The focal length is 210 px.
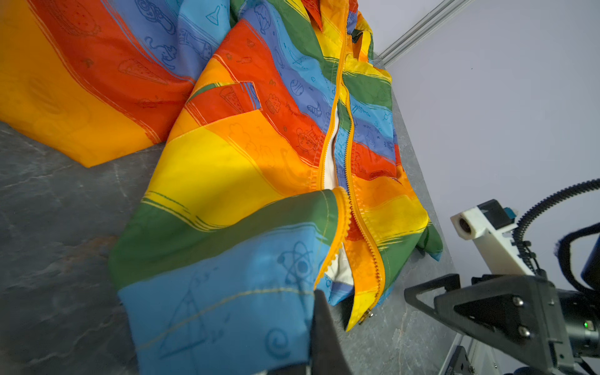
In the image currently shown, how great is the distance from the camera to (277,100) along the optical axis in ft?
0.74

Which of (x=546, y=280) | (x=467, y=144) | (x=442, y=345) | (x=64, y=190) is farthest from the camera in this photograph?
(x=467, y=144)

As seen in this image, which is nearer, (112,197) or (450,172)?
(112,197)

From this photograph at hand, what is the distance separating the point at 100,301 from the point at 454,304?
268 mm

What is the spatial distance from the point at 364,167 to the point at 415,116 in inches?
17.82

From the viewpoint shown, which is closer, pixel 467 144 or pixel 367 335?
pixel 367 335

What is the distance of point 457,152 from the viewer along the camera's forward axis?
57.9 cm

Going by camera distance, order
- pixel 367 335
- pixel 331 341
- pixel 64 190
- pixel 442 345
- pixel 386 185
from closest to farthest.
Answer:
pixel 331 341
pixel 64 190
pixel 367 335
pixel 386 185
pixel 442 345

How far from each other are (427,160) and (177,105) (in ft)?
2.15

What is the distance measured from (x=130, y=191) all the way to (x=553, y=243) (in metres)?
0.76

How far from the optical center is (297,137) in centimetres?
23.8

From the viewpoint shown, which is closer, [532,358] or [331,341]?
[331,341]

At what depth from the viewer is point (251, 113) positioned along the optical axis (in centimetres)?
19.5

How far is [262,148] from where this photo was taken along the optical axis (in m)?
0.20

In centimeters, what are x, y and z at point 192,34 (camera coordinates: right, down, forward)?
(-9.8, -12.3, 18.5)

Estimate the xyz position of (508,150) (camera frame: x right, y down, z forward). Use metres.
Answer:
(0.500, -0.078, 0.513)

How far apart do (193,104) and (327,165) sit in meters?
0.16

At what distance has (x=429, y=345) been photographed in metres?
0.33

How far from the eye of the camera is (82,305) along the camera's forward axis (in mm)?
111

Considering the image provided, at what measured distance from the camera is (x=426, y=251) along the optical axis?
0.41 metres

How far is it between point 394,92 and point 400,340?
0.66 m

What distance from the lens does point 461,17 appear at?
58.7 centimetres

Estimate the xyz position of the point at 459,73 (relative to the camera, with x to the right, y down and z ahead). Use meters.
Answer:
(0.434, -0.288, 0.586)
